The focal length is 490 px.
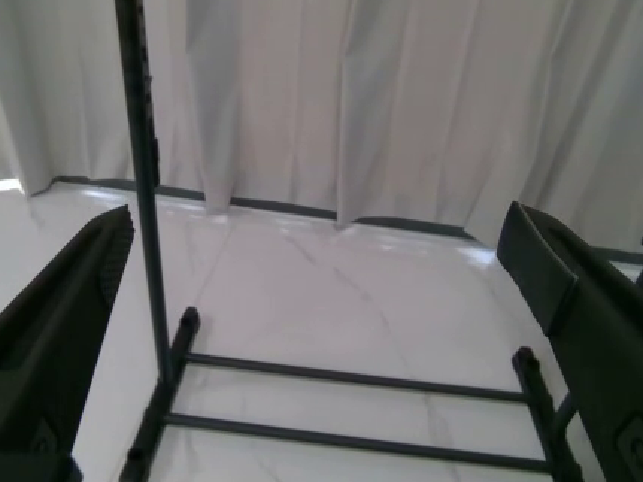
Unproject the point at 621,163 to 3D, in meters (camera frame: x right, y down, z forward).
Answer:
(0.772, -0.201, 1.314)

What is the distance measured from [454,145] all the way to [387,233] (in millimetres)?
307

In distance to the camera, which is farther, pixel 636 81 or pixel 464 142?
pixel 464 142

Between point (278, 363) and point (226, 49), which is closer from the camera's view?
point (278, 363)

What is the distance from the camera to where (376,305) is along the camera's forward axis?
1.19m

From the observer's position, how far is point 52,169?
56.47 inches

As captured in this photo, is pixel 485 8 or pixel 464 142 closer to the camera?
pixel 485 8

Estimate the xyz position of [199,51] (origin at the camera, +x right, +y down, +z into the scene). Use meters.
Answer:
(-0.317, -0.490, 1.221)

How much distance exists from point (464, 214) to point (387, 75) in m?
0.46

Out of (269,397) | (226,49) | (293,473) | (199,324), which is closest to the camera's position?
(293,473)

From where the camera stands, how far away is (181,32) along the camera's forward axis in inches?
47.14

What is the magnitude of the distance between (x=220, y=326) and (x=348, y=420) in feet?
1.14

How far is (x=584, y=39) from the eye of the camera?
3.785 feet

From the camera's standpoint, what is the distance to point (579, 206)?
4.399 feet

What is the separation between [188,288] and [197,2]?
0.71m

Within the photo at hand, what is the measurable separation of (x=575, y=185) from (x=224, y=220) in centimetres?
92.8

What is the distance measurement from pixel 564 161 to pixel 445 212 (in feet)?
1.08

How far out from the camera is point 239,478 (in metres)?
0.79

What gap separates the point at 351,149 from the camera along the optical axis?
133.4cm

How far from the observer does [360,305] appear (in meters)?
1.18

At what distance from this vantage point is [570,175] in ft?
4.08

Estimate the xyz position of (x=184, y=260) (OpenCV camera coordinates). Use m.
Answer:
(-0.360, 0.052, 1.243)

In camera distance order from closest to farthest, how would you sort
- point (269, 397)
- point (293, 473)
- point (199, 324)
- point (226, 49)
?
point (293, 473) → point (269, 397) → point (199, 324) → point (226, 49)
